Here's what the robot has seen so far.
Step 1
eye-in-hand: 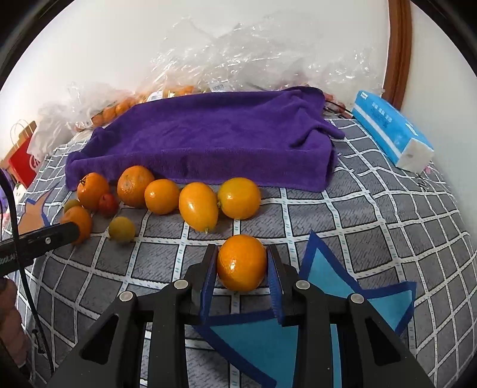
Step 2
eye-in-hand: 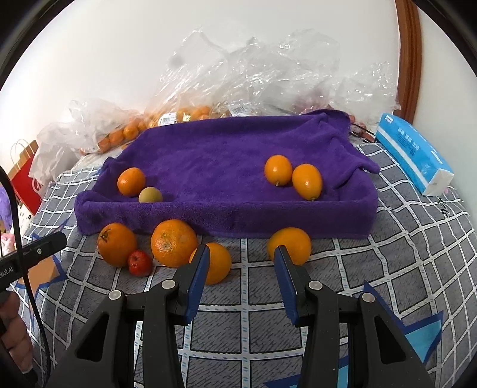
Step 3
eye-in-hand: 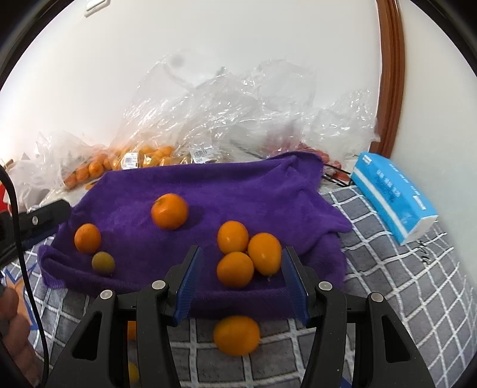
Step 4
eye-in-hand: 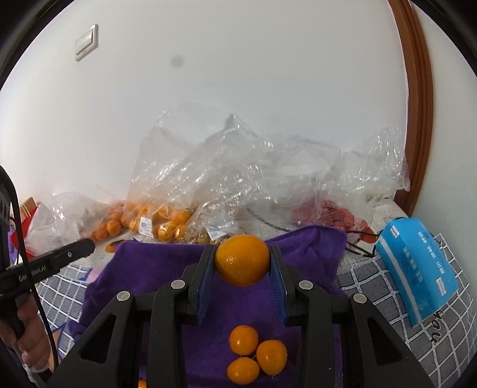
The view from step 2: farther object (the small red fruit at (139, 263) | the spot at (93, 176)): spot at (93, 176)
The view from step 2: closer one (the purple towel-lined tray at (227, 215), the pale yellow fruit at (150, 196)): purple towel-lined tray
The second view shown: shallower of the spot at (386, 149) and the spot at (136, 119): spot at (386, 149)
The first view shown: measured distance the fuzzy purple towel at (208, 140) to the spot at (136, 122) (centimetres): 18.0
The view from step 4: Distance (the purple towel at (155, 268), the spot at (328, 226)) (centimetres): 28.3
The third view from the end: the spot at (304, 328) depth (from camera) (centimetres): 10.4
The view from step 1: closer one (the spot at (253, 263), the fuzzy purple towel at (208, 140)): spot at (253, 263)
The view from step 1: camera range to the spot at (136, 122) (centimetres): 28.5
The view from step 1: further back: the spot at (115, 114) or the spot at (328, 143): spot at (115, 114)
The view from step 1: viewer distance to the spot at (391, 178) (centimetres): 16.8
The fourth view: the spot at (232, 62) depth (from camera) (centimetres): 26.6
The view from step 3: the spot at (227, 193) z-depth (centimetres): 27.1
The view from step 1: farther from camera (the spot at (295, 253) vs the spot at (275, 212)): spot at (275, 212)
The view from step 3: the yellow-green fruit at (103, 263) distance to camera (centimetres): 14.4
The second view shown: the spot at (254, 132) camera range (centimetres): 29.5
